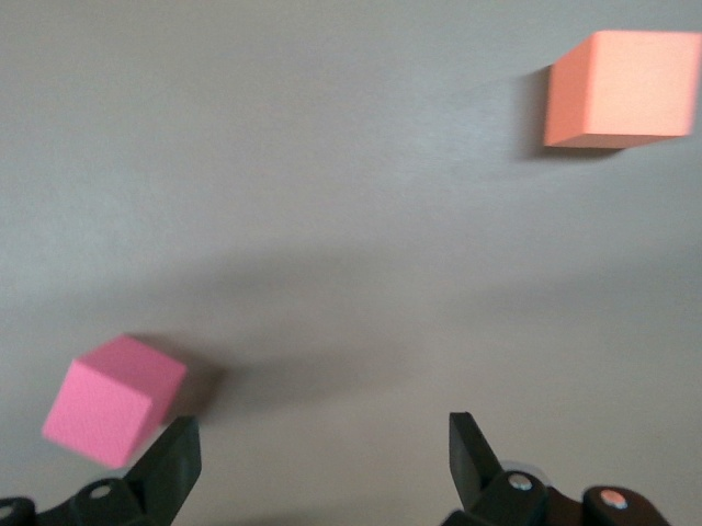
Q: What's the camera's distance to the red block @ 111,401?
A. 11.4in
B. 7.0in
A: A
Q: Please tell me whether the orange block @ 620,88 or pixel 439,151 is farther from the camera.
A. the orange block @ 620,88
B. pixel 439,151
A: B
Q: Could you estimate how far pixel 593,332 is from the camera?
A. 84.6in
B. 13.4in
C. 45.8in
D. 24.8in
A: B
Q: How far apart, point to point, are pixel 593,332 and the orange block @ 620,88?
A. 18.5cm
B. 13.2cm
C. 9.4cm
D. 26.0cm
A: A
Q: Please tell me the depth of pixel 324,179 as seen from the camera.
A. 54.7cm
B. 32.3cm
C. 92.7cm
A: B
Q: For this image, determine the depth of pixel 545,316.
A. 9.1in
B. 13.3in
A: B
